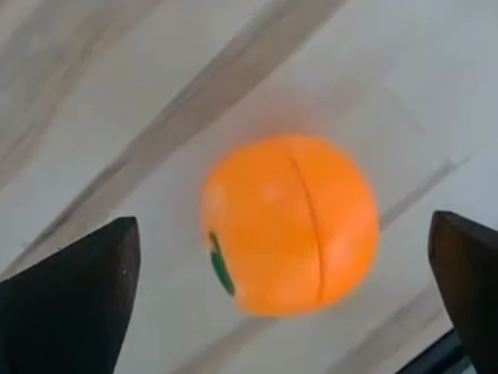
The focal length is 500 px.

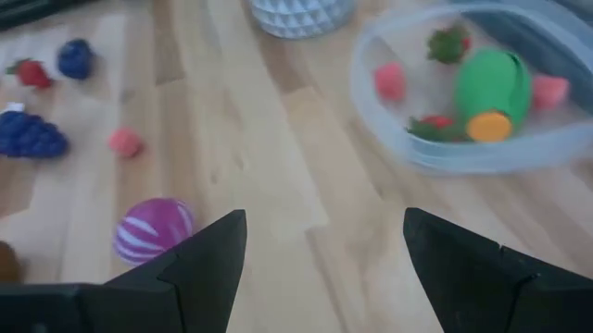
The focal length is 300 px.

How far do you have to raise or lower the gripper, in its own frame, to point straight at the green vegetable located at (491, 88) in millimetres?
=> 35 up
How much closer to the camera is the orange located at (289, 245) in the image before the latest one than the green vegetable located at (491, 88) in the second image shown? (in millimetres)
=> 85
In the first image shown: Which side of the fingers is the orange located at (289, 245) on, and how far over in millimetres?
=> 3 right
